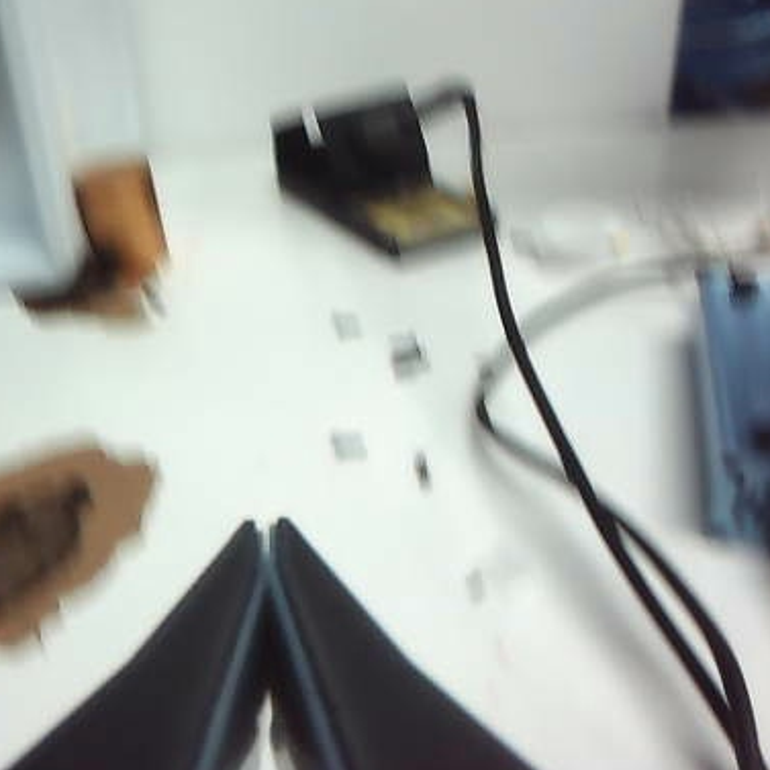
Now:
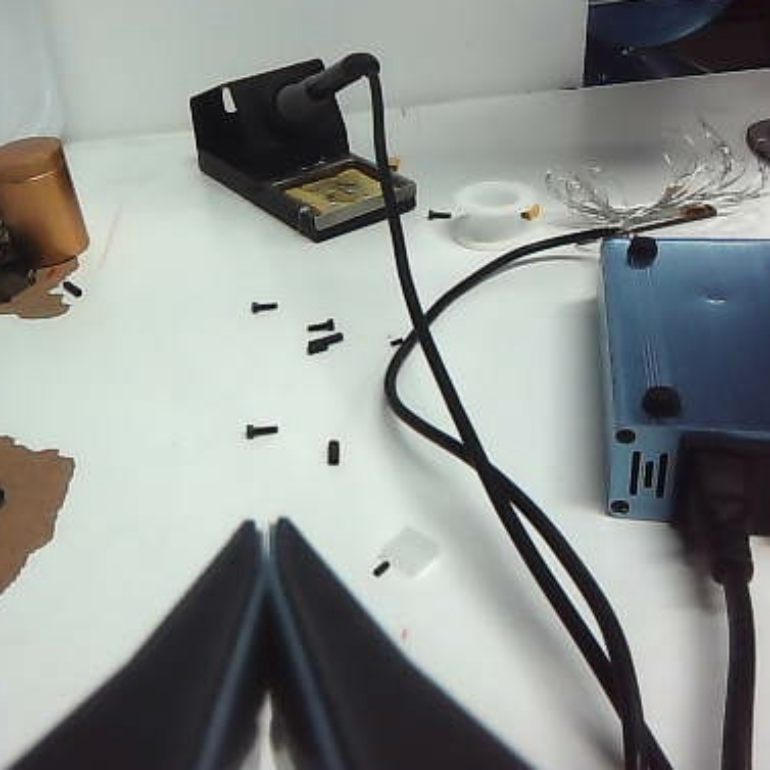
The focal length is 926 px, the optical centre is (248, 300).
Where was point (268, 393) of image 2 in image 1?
[351, 409]
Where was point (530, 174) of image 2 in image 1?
[615, 202]
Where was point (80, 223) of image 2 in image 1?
[162, 237]
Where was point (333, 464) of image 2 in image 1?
[422, 482]
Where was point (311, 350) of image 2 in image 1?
[394, 369]
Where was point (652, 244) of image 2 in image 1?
[753, 277]
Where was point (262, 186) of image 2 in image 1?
[343, 205]
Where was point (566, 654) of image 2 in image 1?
[669, 679]
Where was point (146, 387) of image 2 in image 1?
[228, 396]
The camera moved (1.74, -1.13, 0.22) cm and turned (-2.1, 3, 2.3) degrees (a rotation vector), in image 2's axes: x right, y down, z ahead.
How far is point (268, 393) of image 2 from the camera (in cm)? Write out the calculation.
Same point in image 1: (351, 409)
Lens distortion: small
With the camera's turn undone = (351, 409) rotated by (2.1, -3, -2.3) degrees = (305, 371)
Disparity in x = 305 - 268 = 37 px
Pixels from centre = 305 - 248 = 57 px
Depth = (focal length × move right - pixels from centre × move ahead) / disparity = (926 × 1.74 - 57 × 0.22) / 37 = (1611.24 - 12.54) / 37 = 1598.7 / 37 = 43.2 cm
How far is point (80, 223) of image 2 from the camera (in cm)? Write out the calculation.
Same point in image 1: (162, 237)
Lens distortion: small
With the camera's turn undone = (162, 237) rotated by (2.1, -3, -2.3) degrees = (109, 207)
Disparity in x = 109 - 80 = 29 px
Pixels from centre = 109 - 248 = -139 px
Depth = (focal length × move right - pixels from centre × move ahead) / disparity = (926 × 1.74 - (-139) × 0.22) / 29 = (1611.24 - (-30.58)) / 29 = 1641.82 / 29 = 56.6 cm
